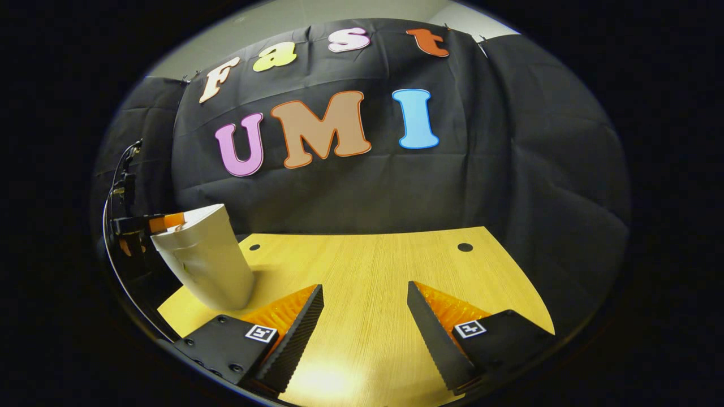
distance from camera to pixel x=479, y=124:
50.7 centimeters
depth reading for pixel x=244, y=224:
81.3 centimeters
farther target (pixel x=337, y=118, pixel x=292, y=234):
pixel x=292, y=234
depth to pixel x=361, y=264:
54.9 centimeters
